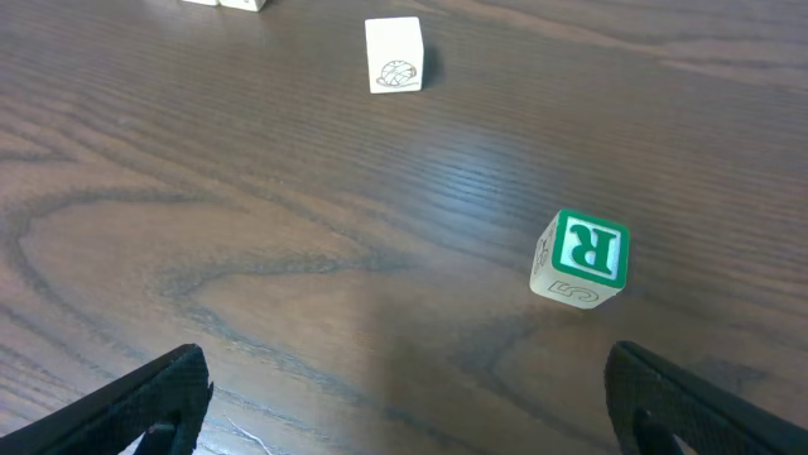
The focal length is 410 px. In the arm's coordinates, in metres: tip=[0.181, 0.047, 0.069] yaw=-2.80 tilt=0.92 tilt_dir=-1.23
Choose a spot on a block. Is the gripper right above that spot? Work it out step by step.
Block: pixel (578, 271)
Going straight down, the gripper lands at: (399, 406)
Gap right in the image ≈ 0.072 m
Gap up in the image ≈ 0.048 m
Image right, in the arm's axes = (cos(yaw), sin(yaw)) = (cos(-2.80), sin(-2.80)) = (-0.942, -0.335)
Image up, in the arm's axes = (-sin(yaw), cos(yaw)) = (0.335, -0.942)
Move = gap right × image right + gap up × image up = 0.072 × (-0.942, -0.335) + 0.048 × (0.335, -0.942) = (-0.052, -0.069) m
New position = tip + move = (0.181, 0.047) + (-0.052, -0.069) = (0.129, -0.022) m
Length of the move = √((-0.052)² + (-0.069)²) = 0.086 m
Lined up (within 0.02 m)? 0.086 ≥ 0.02, so no
